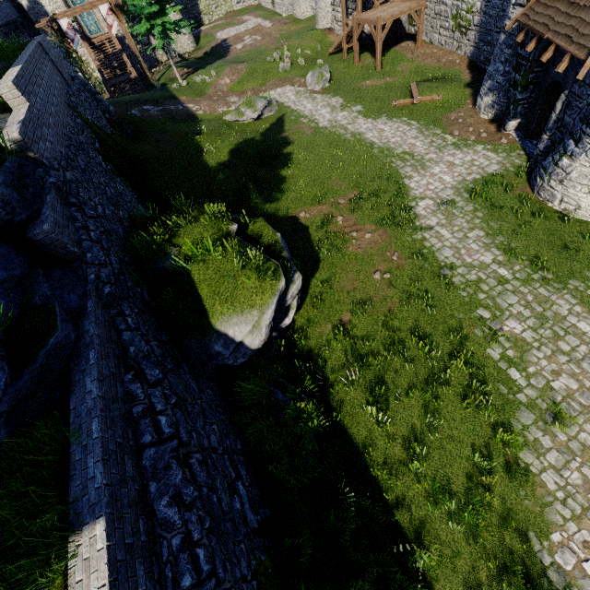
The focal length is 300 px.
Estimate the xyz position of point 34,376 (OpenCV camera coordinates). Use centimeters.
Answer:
(-449, 141, 509)

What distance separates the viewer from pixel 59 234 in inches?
270

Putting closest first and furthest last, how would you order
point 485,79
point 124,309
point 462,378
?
point 124,309, point 462,378, point 485,79

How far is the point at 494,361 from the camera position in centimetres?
884

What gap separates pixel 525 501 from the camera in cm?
686

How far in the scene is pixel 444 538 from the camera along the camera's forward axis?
677 cm

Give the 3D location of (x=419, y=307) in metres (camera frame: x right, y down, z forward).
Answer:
(4.42, 0.44, 10.45)

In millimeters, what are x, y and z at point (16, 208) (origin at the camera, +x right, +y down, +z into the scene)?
(-5971, -1846, 6316)

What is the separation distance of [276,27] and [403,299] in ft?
146

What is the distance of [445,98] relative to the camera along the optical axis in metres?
18.9

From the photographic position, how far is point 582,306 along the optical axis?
9.30 metres

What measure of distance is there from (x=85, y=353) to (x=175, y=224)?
5649 mm

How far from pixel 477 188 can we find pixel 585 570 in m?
13.1

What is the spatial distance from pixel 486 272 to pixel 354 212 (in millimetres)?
6236

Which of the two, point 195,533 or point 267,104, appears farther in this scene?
point 267,104

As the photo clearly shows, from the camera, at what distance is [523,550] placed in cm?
640

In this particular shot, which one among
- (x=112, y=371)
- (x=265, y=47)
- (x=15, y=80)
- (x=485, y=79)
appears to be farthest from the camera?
(x=265, y=47)

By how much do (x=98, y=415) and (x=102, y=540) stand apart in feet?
5.92

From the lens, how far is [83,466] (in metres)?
4.47

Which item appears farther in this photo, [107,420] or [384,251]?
[384,251]

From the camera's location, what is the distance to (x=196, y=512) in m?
5.08

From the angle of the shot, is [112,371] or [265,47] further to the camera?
[265,47]

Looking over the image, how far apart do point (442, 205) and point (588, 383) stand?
8444 millimetres
